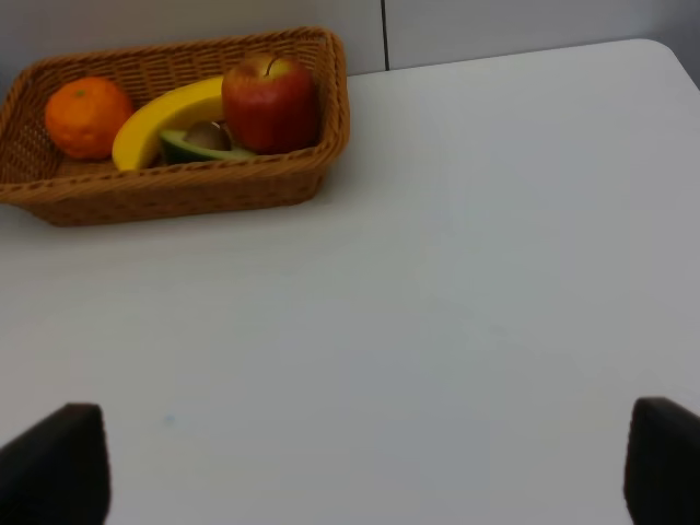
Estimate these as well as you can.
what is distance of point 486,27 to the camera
636 mm
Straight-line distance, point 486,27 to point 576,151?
166 mm
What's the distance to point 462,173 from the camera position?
551 mm
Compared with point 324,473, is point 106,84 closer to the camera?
No
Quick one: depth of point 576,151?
554 mm
